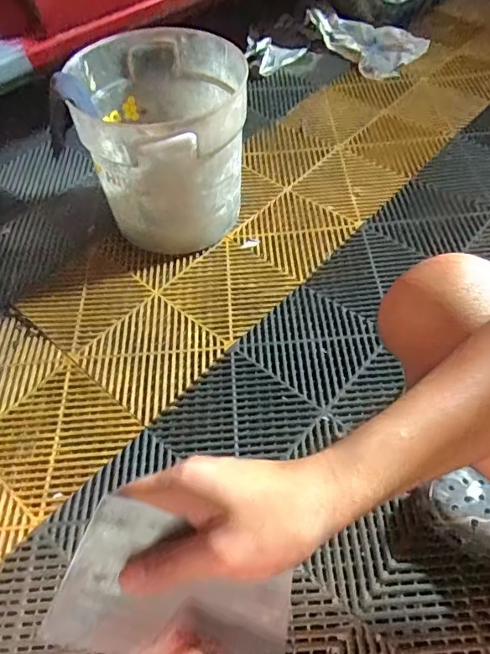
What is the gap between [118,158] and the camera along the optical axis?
29.89 inches

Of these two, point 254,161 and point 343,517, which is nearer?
point 343,517

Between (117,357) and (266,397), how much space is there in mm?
263

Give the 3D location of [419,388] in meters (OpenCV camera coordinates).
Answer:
(0.107, 0.038, 0.299)

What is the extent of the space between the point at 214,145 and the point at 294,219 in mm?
280

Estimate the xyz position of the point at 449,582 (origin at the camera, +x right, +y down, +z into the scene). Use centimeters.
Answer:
(25.3, 31.7, 60.0)

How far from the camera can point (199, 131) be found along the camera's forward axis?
2.390ft

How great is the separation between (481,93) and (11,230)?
43.55 inches

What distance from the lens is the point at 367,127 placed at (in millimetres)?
1121

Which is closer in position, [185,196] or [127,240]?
[185,196]

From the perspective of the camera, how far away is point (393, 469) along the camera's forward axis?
272mm

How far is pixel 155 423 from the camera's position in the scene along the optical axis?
0.76 meters

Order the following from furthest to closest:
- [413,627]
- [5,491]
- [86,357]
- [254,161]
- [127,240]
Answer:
[254,161] → [127,240] → [86,357] → [5,491] → [413,627]

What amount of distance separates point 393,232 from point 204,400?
1.614 feet

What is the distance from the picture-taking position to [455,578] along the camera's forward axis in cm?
60.1

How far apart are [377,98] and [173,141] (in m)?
0.73

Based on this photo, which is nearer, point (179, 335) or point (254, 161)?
point (179, 335)

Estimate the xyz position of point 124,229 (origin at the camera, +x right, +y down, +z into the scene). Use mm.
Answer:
(-229, -186, 941)

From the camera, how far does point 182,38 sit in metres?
0.85

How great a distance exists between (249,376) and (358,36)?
929mm

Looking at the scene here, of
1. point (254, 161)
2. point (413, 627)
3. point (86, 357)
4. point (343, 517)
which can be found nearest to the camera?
point (343, 517)

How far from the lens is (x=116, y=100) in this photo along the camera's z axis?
2.972ft

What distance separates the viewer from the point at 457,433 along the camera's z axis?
0.931ft
